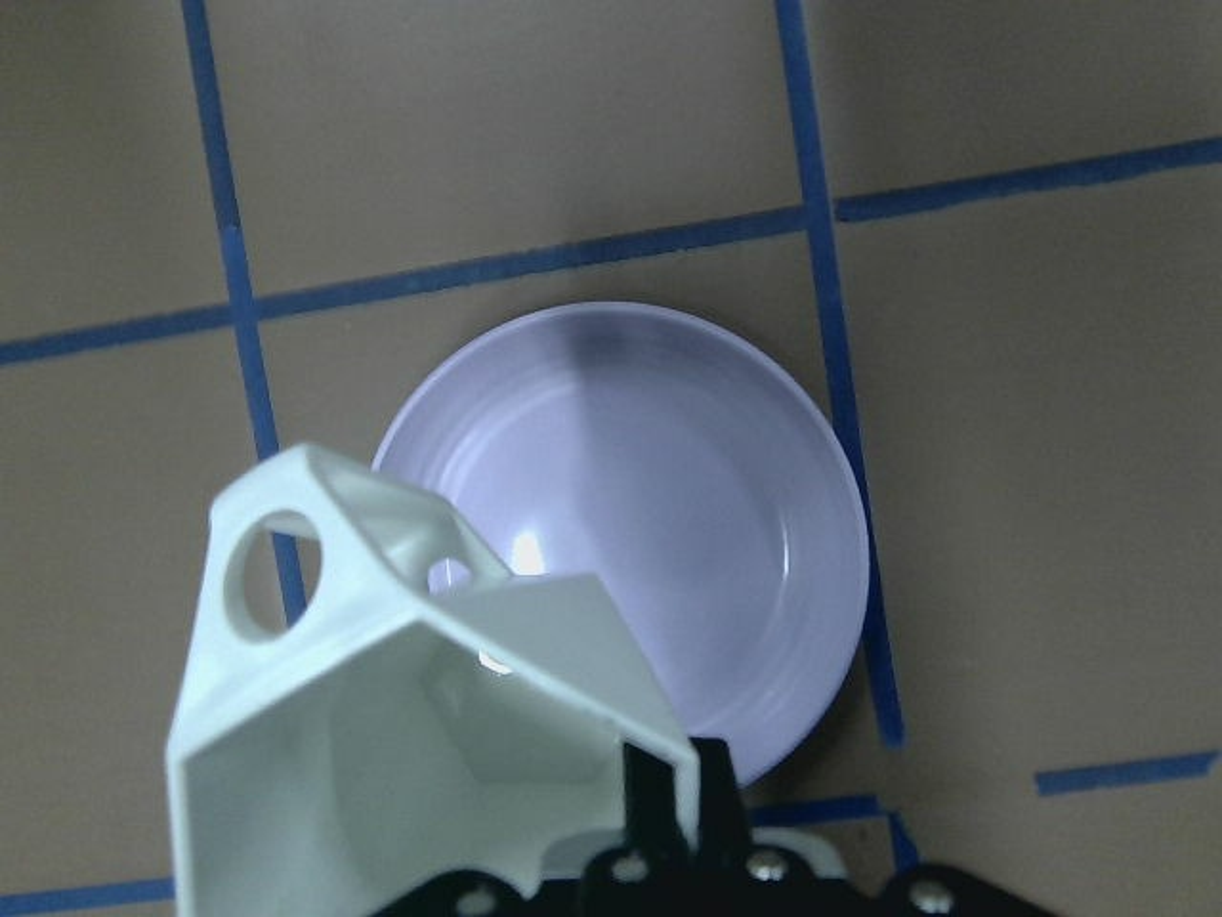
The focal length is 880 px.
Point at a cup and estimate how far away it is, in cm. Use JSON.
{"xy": [382, 726], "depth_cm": 18.4}
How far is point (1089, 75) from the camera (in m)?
0.339
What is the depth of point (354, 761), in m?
0.175
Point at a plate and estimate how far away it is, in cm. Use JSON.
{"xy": [667, 480], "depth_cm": 35.7}
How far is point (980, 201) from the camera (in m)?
0.346
